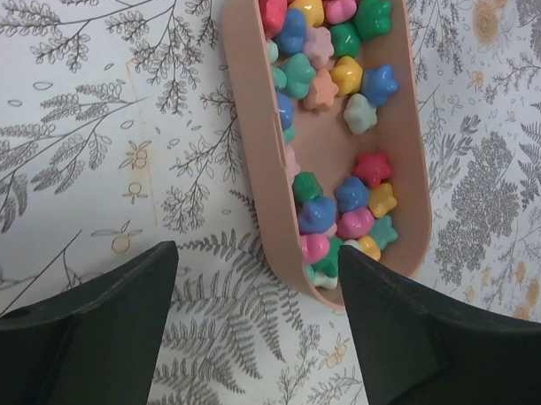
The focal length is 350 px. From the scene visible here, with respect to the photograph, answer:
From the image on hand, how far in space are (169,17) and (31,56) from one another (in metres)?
0.066

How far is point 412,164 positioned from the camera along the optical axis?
21.6 centimetres

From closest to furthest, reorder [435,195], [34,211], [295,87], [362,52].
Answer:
[34,211] < [295,87] < [362,52] < [435,195]

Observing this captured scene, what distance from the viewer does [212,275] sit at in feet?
0.617

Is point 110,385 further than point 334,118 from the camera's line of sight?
No

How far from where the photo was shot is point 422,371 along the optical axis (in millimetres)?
72

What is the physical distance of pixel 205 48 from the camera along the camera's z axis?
0.600ft

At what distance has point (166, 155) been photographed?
173mm

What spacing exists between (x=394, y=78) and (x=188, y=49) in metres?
0.121

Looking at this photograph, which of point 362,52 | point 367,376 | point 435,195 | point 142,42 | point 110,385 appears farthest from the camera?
point 435,195

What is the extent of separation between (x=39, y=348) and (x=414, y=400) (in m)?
0.077

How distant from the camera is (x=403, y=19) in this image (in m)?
0.200

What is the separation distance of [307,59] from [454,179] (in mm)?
186

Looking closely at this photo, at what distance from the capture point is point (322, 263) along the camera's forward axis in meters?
0.191

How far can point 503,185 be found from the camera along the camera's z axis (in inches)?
13.54

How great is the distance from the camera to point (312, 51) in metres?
0.194

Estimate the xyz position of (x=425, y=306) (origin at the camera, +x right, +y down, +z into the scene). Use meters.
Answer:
(0.036, 0.024, 0.081)

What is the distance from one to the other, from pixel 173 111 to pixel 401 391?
0.501 ft

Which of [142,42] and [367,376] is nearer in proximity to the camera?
[367,376]

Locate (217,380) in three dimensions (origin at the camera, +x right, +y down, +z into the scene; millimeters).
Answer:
(-30, 100, 191)

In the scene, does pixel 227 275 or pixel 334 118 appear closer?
pixel 227 275

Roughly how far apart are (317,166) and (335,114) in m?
0.036

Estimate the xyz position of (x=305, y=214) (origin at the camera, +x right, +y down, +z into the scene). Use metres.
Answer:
(0.018, 0.006, 0.183)
